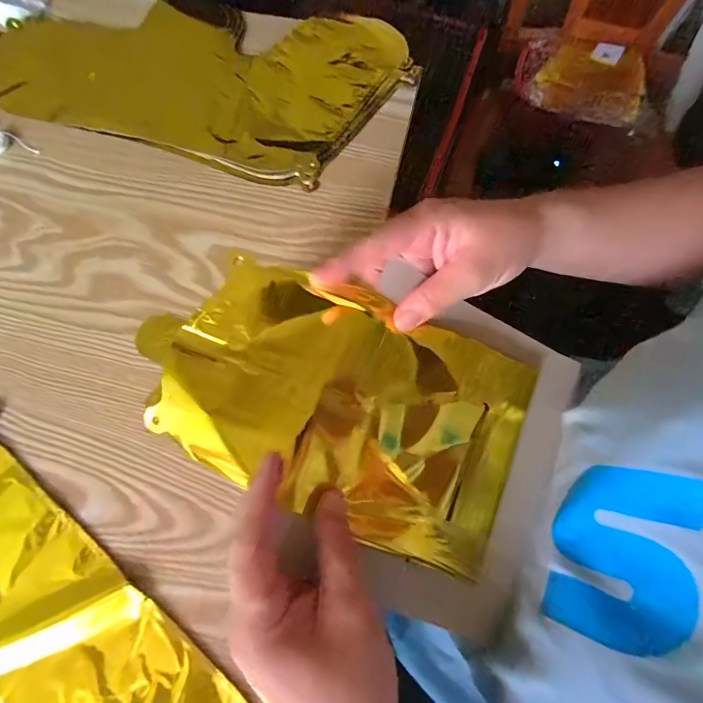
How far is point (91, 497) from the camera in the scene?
301mm

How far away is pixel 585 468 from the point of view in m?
0.21

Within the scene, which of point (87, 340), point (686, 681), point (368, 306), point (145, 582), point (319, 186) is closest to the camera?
point (686, 681)

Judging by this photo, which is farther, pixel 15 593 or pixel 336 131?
pixel 336 131

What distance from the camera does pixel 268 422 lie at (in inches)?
9.06

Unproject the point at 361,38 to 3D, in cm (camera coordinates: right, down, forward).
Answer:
(0.9, -31.7, 40.2)

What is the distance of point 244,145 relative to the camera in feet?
1.23

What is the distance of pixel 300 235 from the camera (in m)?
0.35

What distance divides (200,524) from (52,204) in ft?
1.04

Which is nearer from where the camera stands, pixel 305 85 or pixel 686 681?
pixel 686 681

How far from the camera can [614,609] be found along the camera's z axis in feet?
0.58

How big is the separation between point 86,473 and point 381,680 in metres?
0.25

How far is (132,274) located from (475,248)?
0.28 metres

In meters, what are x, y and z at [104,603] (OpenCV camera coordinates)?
(-0.166, 0.168, 0.276)

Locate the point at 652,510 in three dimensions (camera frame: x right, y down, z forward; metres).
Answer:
(0.128, 0.067, 0.179)

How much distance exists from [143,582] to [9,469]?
0.14 meters

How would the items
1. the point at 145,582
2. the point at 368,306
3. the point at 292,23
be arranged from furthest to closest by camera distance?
the point at 292,23
the point at 145,582
the point at 368,306

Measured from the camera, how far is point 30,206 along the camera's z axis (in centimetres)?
36.7

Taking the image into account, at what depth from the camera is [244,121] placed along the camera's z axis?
376 mm

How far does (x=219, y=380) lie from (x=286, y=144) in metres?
0.25

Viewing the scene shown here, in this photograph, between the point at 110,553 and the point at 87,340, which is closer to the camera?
the point at 110,553

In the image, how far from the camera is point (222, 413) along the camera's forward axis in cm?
23.0

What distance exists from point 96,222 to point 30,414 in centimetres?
17.3
